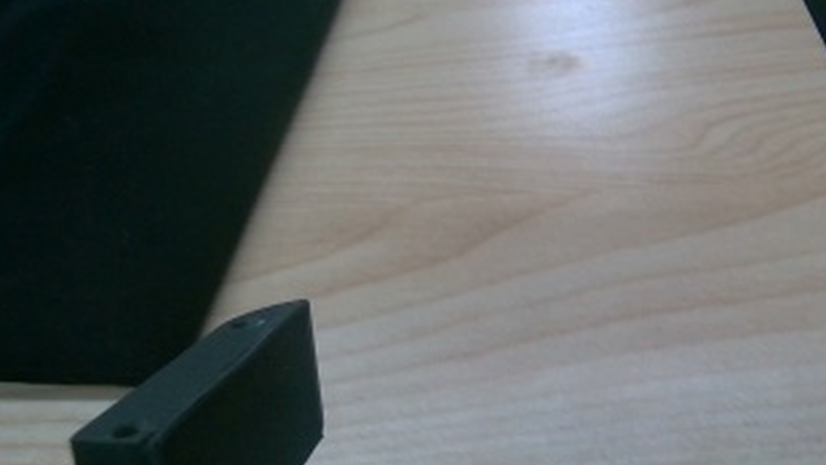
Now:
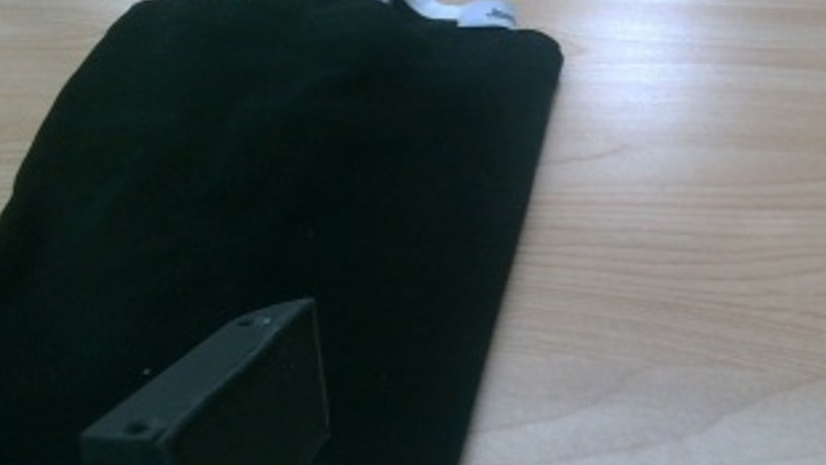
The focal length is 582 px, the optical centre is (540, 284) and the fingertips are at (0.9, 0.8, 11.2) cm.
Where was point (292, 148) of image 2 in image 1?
[54, 41]
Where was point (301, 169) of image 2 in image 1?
[63, 60]
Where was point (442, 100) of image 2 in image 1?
out of view
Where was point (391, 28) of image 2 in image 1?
out of view
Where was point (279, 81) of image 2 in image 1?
out of view
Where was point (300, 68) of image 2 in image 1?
out of view
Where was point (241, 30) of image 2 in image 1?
out of view
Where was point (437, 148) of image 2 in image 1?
[213, 34]
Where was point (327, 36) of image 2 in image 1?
out of view
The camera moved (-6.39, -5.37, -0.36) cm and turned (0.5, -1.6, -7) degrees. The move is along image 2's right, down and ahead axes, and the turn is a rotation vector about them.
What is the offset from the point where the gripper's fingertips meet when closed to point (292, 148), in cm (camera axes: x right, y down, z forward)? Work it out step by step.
Same point in image 1: (54, 41)
Lens distortion: small
Corrected for the turn = (54, 41) rotated by (-0.5, 1.6, 7) degrees = (114, -3)
Parallax in x = 114 - 292 = -178 px
Pixels from centre = 114 - 540 = -426 px
Depth = (focal length × move right - pixels from centre × move ahead) / parallax = (582 × (-6.39) - (-426) × (-0.36)) / (-178) = (-3718.98 - 153.36) / (-178) = -3872.34 / (-178) = 21.8 cm
Right of the camera = (x - centre x) × depth / focal length = (292 - 540) × 21.8 / 582 = -9.3 cm
Down from the camera = (y - centre y) × depth / focal length = (148 - 284) × 21.8 / 582 = -5.1 cm
Offset = (right, down, depth) - fingertips = (-9.3, -5.1, 21.8) - (0.9, 0.8, 11.2) = (-10.2, -5.9, 10.6) cm
If I closed now, would that point be between the fingertips? no
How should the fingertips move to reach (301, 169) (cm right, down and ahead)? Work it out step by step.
Same point in image 1: (63, 60)
Lens distortion: small
Corrected for the turn = (63, 60) rotated by (-0.5, 1.6, 7) degrees = (121, 16)
Parallax in x = 121 - 301 = -180 px
Pixels from centre = 121 - 540 = -419 px
Depth = (focal length × move right - pixels from centre × move ahead) / parallax = (582 × (-6.39) - (-419) × (-0.36)) / (-180) = (-3718.98 - 150.84) / (-180) = -3869.82 / (-180) = 21.5 cm
Right of the camera = (x - centre x) × depth / focal length = (301 - 540) × 21.5 / 582 = -8.8 cm
Down from the camera = (y - centre y) × depth / focal length = (169 - 284) × 21.5 / 582 = -4.2 cm
Offset = (right, down, depth) - fingertips = (-8.8, -4.2, 21.5) - (0.9, 0.8, 11.2) = (-9.7, -5.0, 10.3) cm
If I closed now, would that point be between the fingertips? no
